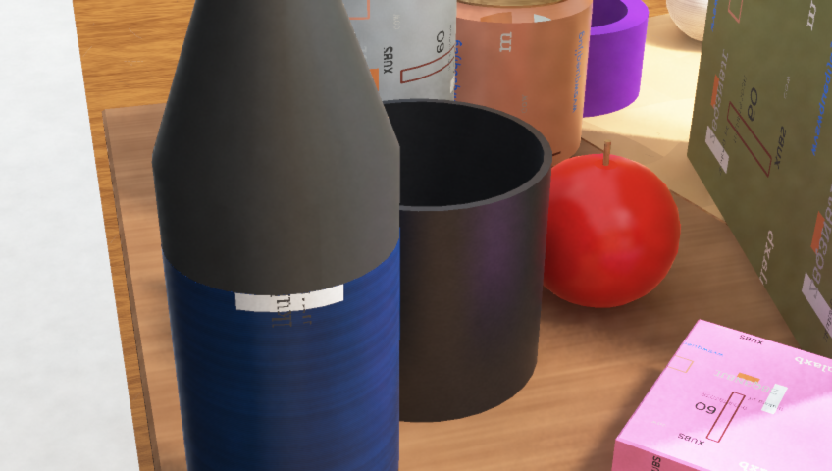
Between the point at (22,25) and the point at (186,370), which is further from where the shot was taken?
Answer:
point at (22,25)
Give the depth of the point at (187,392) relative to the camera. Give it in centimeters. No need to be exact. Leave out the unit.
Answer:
29
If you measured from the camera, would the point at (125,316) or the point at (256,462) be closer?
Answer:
point at (256,462)
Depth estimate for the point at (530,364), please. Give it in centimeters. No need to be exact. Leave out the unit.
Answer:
42
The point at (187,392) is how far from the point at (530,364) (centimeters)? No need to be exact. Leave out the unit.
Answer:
17
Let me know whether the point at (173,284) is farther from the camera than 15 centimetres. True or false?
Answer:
true
